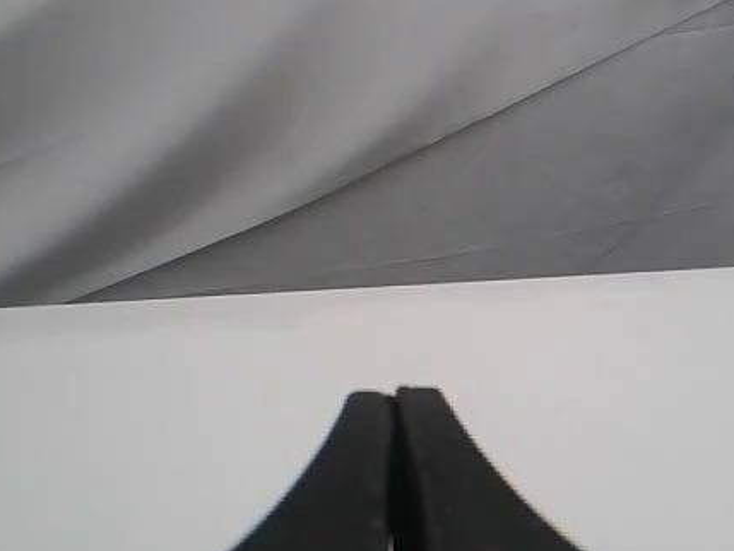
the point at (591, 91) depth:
69 centimetres.
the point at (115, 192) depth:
74 centimetres.
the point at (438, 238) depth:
75 centimetres.
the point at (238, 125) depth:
71 centimetres.
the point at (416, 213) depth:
74 centimetres.
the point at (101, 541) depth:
34 centimetres.
